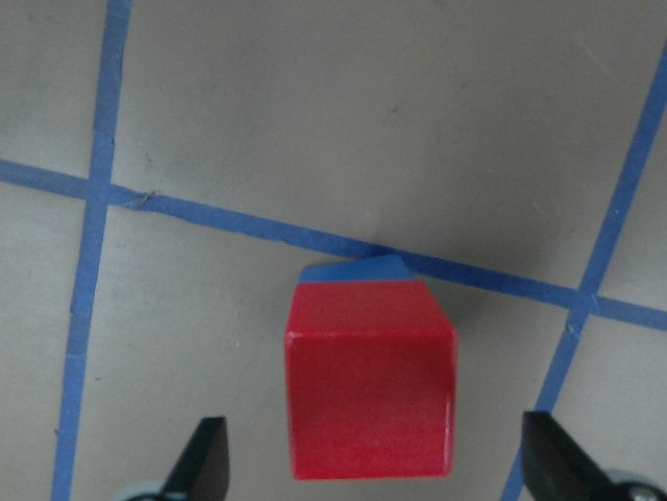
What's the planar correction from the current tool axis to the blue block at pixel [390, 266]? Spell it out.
one centimetre to the right, four centimetres up
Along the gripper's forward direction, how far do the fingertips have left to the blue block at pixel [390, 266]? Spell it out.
six centimetres
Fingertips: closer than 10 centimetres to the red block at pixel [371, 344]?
yes
